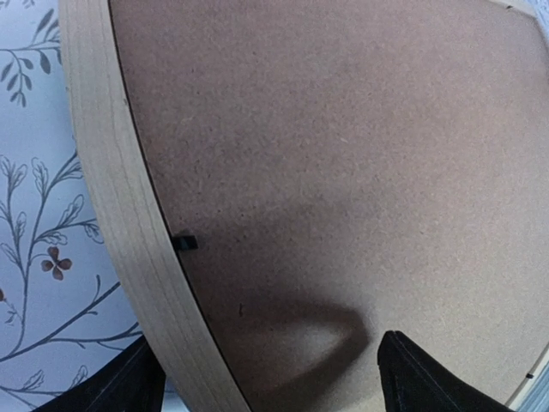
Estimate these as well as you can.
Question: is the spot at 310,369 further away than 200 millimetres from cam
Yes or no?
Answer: No.

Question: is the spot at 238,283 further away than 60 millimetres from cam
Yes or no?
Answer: Yes.

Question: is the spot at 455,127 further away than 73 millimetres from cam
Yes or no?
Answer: Yes.

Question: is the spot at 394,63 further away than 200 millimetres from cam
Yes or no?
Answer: No.

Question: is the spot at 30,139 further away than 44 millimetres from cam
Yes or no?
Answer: Yes.

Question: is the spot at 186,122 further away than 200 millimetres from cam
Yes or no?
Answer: No.

